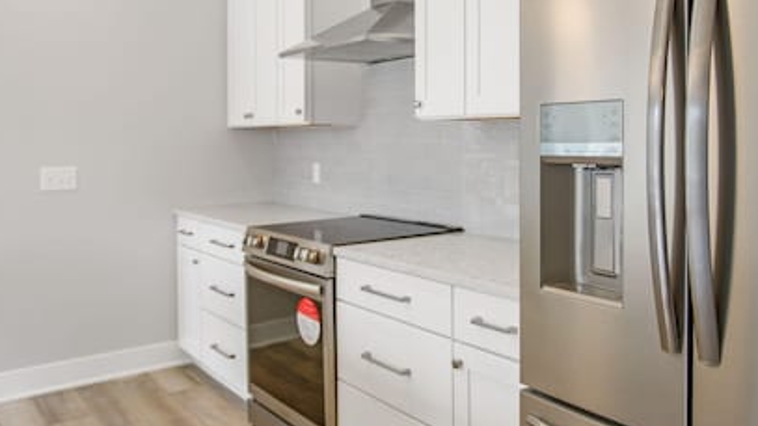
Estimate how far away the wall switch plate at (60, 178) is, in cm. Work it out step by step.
Opposite edges: (38, 179), (77, 178)
Real size ≈ 20.4 cm
Apparent size = sqrt((77 - 38)^2 + (179 - 178)^2) = 39 px
Focal length ≈ 700 px
Depth = focal length * real size / apparent size = 700 * 20.4 / 39 = 366.2 cm
